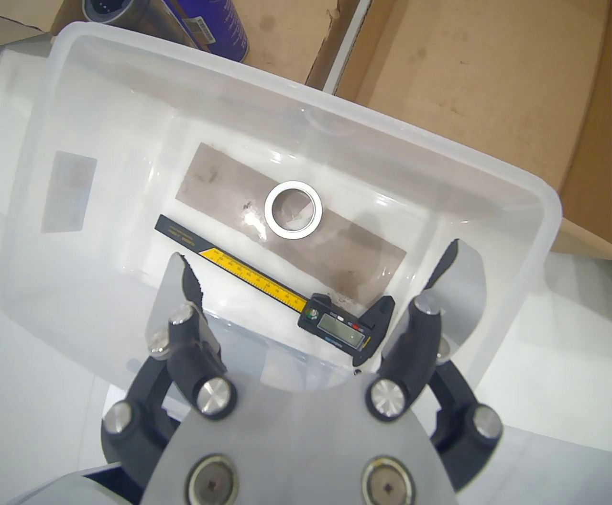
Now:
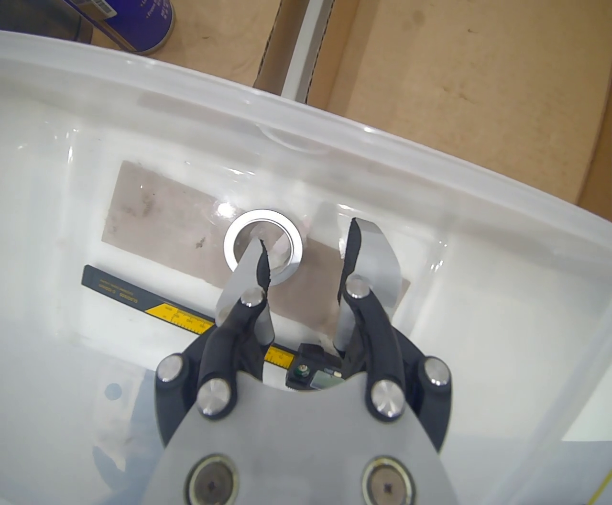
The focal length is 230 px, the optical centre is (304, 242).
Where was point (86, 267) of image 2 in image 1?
[160, 216]
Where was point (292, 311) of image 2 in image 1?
[309, 266]
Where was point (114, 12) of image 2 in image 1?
[213, 40]
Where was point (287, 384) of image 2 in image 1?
[298, 324]
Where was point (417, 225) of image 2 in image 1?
[414, 205]
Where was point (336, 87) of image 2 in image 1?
[357, 100]
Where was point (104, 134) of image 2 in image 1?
[190, 123]
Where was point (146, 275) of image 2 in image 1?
[203, 227]
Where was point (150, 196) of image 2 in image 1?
[216, 168]
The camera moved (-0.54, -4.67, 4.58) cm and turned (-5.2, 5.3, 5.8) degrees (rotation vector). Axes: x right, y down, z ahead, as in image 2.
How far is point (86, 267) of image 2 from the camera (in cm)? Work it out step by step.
In image 1: (160, 216)
Lens distortion: too large to triangulate
Estimated depth ~ 15.2 cm
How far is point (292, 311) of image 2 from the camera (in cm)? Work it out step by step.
In image 1: (309, 266)
Lens distortion: small
Without the rotation = (309, 266) rotated by (5.2, -5.3, -5.8) degrees = (289, 246)
Shift in y = 246 - 311 = -65 px
Pixels from centre = 246 - 242 = 4 px
Depth = (focal length * move down - pixels from centre * move ahead) / shift = (230 * (-4.67) - 4 * 4.58) / (-65) = (-1074.1 - 18.32) / (-65) = -1092.42 / (-65) = 16.8 cm
